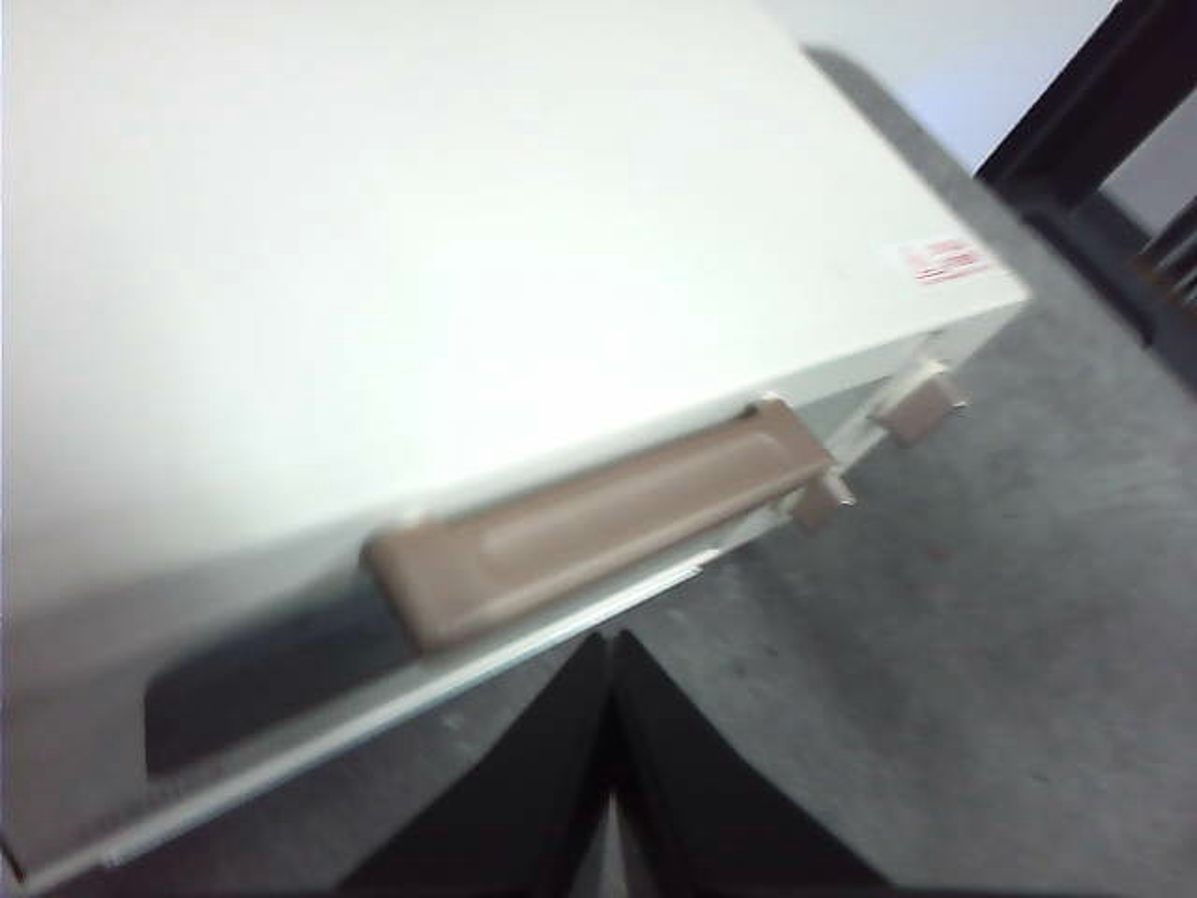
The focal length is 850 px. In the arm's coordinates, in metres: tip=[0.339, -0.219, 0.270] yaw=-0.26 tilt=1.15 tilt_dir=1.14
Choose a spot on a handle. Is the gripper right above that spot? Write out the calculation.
Handle: at (601, 517)
Where the gripper would land: (542, 761)
Offset right in the image ≈ 0.013 m
Offset up in the image ≈ 0.064 m
Image right, in the arm's axes = (cos(yaw), sin(yaw)) = (cos(-0.26), sin(-0.26)) = (0.966, -0.257)
Image up, in the arm's axes = (-sin(yaw), cos(yaw)) = (0.257, 0.966)
Move = offset right * image right + offset up * image up = 0.013 * (0.966, -0.257) + 0.064 * (0.257, 0.966) = (0.029, 0.058) m
Goal = tip + move = (0.339, -0.219) + (0.029, 0.058) = (0.368, -0.161) m
Length of the move = sqrt(0.029^2 + 0.058^2) = 0.065 m
Lined up (within 0.02 m)? 0.065 >= 0.02, so no
